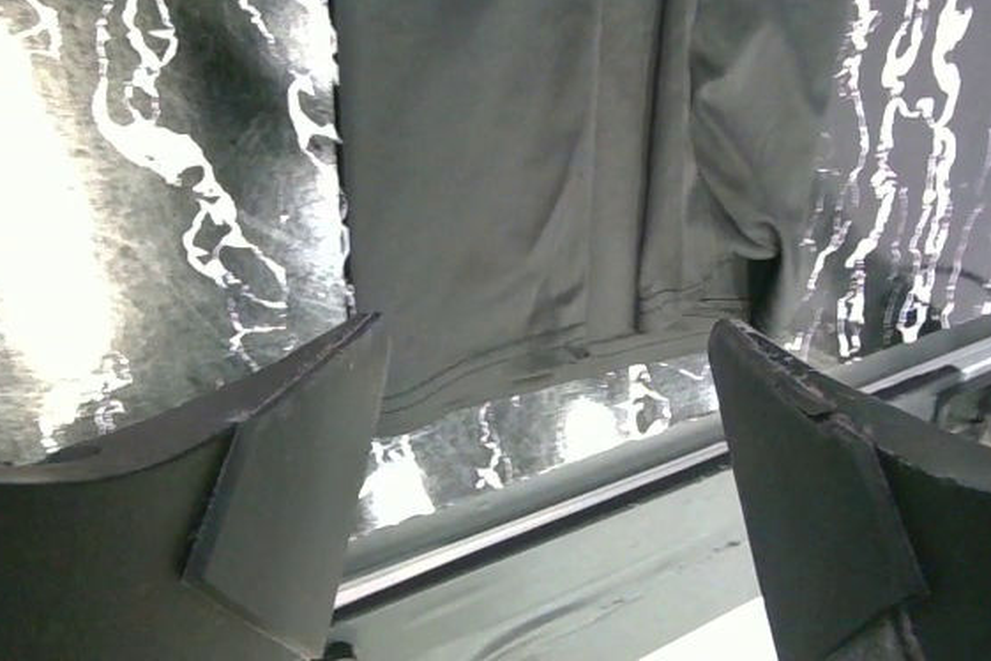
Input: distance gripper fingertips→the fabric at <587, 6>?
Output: 162 mm.
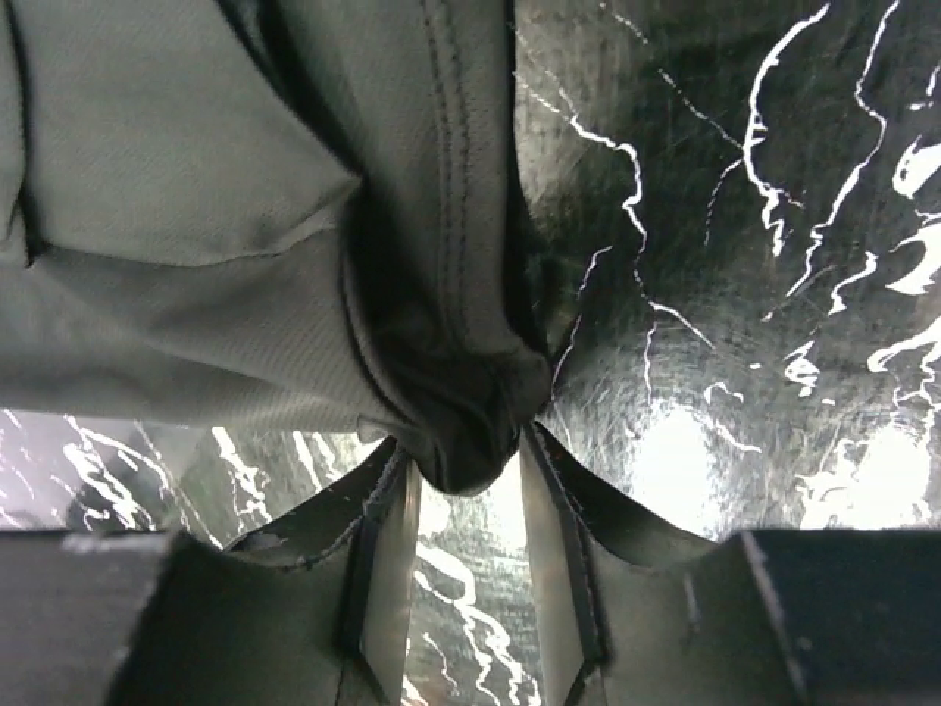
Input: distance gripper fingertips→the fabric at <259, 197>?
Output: 76 mm.
